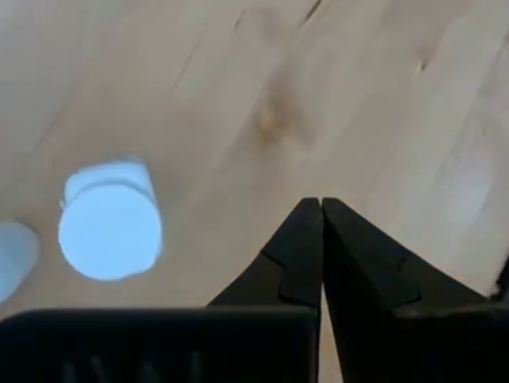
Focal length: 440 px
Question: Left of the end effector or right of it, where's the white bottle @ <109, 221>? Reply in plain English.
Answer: Measured against the claw, the white bottle @ <109, 221> lies left.

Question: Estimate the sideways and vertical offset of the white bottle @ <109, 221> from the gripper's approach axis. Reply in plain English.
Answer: The alignment correction needed for the white bottle @ <109, 221> in the end effector's frame is 7.7 cm left and 3.3 cm down.

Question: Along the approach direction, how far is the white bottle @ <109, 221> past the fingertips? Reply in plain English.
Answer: Only counting the approach direction, the white bottle @ <109, 221> is forward of the fingertip plane by 5.7 cm.

